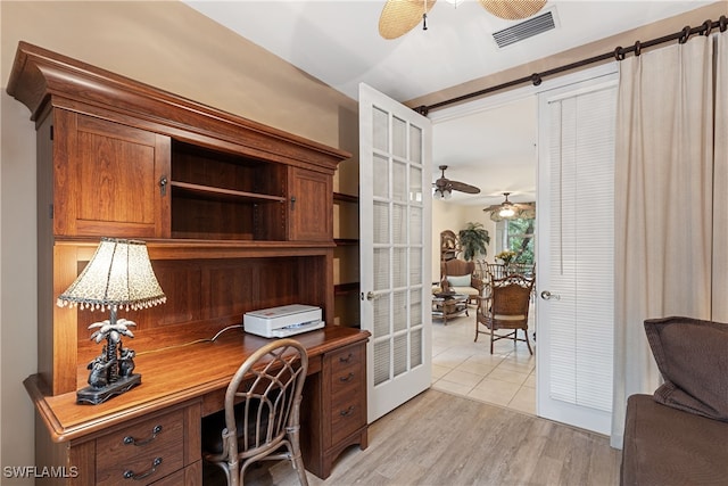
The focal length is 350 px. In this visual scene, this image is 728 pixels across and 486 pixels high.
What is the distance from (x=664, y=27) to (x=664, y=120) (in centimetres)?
59

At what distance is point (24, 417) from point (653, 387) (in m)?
3.14

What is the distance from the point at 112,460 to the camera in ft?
3.77

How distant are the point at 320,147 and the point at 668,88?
204 centimetres

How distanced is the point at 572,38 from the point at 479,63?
1.96ft

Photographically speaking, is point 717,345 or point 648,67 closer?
point 717,345

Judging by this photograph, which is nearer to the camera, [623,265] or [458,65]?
[623,265]

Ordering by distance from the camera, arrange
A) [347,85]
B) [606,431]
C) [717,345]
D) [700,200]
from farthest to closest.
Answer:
[347,85]
[606,431]
[700,200]
[717,345]

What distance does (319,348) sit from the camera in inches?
72.8

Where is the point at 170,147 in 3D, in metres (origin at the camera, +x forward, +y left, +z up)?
(1.58, 0.87, 0.43)

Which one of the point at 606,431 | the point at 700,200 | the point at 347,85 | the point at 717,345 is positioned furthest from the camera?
the point at 347,85

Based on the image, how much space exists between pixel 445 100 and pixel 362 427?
2.61 metres

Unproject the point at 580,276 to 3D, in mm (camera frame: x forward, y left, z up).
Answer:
(2424, -1496, -228)

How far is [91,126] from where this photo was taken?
134 centimetres

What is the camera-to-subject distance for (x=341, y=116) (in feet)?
9.84

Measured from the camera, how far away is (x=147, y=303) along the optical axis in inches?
51.5

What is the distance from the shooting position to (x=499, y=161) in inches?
211

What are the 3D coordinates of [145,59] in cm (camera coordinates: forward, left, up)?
(179, 112, 94)

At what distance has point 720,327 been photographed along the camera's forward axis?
5.22ft

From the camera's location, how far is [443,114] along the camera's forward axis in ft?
10.1

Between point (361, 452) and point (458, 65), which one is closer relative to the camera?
point (361, 452)

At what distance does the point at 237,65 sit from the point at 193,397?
1921 millimetres

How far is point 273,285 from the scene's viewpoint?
236 cm
